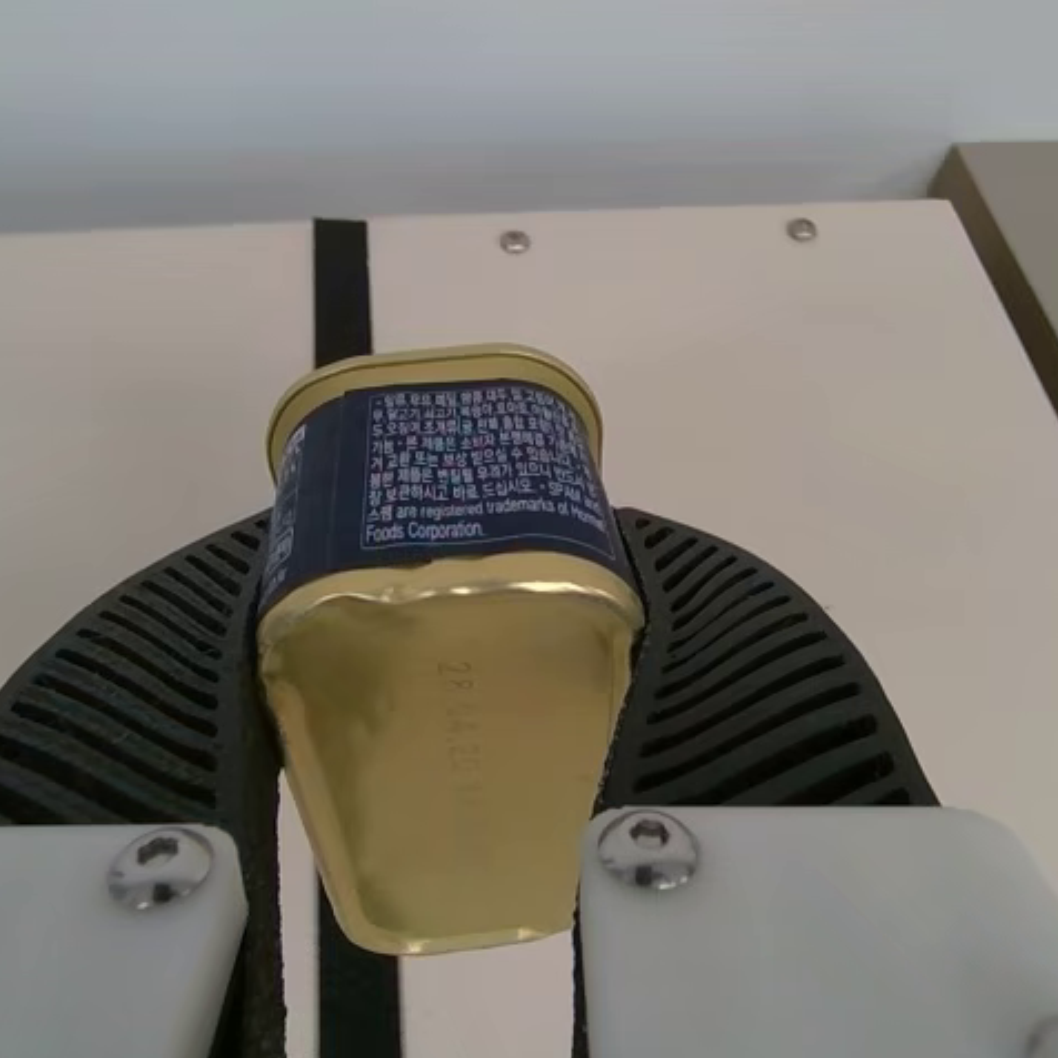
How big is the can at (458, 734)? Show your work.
True span ≈ 8.4 cm
Edges: (426, 352), (476, 946)
Span in pixels = sqrt((476 - 426)^2 + (946 - 352)^2) = 596 px
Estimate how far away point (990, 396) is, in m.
0.377
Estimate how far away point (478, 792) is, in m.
0.109
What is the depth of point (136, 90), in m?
0.389
